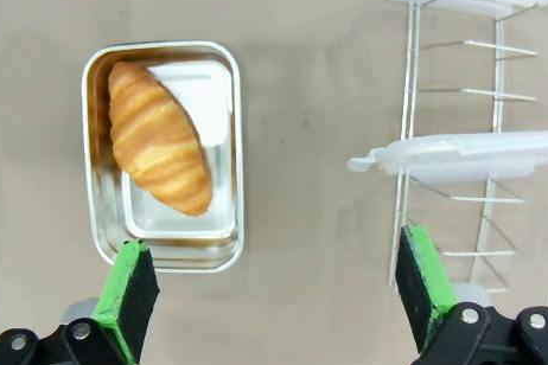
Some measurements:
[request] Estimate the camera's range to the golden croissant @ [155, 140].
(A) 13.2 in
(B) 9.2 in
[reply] A
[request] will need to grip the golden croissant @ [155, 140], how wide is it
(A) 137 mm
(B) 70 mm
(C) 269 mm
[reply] B
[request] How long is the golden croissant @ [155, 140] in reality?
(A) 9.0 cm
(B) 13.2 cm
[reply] B
